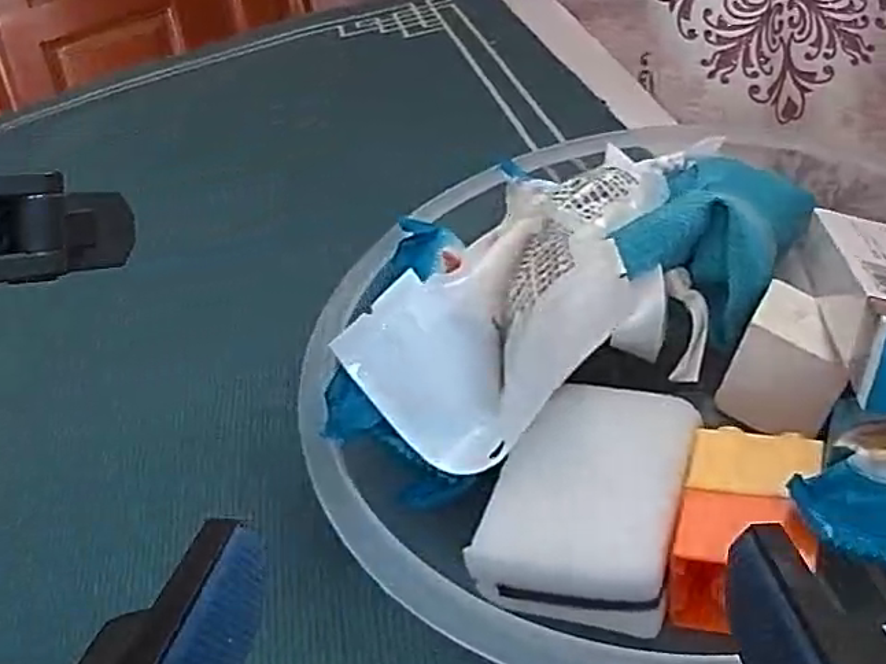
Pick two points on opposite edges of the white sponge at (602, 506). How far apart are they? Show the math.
True size ≈ 4.3 cm
Edges: (495, 485), (676, 521)
Size in the image = √((676 - 495)² + (521 - 485)²) = 185 px
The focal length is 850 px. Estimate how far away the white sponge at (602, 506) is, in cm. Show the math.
Distance = focal length × true size / size in the image = 850 × 4.3 / 185 = 19.8 cm
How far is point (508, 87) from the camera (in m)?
0.45
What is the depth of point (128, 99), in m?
0.54
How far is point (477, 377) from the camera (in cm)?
21.3
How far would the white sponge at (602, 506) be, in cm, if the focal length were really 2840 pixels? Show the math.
Distance = focal length × true size / size in the image = 2840 × 4.3 / 185 = 66.0 cm
